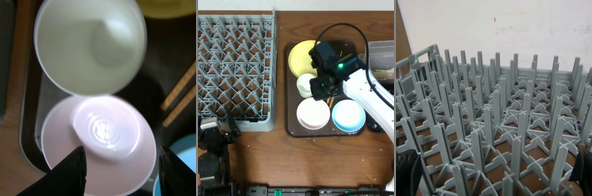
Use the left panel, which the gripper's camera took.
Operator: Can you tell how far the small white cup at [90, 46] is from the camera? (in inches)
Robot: 7.8 in.
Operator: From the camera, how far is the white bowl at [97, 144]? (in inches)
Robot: 9.1 in.
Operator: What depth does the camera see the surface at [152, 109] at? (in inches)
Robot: 7.9 in.
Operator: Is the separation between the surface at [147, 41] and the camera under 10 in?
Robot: Yes.
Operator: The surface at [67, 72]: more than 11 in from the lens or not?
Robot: No.
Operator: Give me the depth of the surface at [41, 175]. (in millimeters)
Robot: 274 mm.
